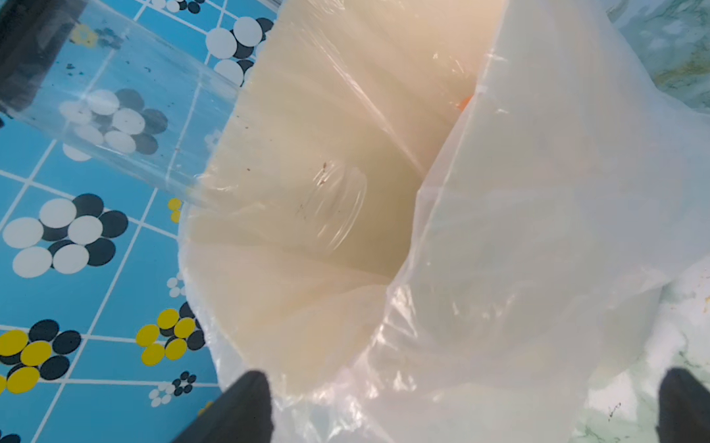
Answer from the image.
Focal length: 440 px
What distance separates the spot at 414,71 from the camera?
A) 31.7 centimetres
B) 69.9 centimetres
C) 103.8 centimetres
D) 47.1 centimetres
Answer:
A
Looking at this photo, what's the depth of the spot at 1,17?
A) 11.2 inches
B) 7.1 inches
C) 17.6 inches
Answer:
B
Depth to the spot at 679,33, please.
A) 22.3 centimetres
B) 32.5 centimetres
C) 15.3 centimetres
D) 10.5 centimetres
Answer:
B
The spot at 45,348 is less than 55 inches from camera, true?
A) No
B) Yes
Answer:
B
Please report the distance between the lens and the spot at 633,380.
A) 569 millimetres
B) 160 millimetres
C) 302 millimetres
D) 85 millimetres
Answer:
C
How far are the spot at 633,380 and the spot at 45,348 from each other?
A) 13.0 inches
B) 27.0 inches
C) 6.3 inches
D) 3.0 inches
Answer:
B
